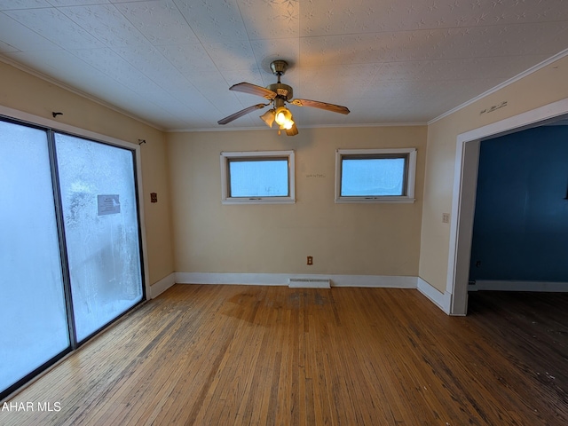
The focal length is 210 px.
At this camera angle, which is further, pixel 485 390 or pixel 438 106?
pixel 438 106

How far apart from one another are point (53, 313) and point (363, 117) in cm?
385

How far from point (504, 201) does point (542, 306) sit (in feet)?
4.51

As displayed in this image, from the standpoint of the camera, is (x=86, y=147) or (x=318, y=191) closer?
(x=86, y=147)

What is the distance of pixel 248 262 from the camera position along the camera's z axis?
3.40 m

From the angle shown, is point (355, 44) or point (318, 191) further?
point (318, 191)

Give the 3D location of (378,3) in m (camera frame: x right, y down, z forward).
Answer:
(0.48, -1.06, 1.06)

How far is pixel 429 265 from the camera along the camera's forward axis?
2.97 meters

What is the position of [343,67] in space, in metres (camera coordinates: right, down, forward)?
(0.45, -1.12, 1.62)

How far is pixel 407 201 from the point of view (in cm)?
310

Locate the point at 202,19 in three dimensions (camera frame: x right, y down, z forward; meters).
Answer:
(-0.45, -1.07, 1.17)

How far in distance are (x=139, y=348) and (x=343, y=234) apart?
2776 mm

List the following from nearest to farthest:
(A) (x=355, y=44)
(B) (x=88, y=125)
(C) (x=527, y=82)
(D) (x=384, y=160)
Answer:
1. (A) (x=355, y=44)
2. (C) (x=527, y=82)
3. (B) (x=88, y=125)
4. (D) (x=384, y=160)

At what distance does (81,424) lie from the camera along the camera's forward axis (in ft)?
4.42

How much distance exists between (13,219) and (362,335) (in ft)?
10.2

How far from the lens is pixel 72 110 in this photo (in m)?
1.94

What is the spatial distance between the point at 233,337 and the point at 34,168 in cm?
224

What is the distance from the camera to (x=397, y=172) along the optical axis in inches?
125

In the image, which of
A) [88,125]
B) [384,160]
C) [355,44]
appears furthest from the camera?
[384,160]

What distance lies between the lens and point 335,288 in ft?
10.6

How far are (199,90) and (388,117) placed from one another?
2.33m

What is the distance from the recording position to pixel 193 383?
5.36 feet

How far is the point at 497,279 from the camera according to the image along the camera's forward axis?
10.2 ft
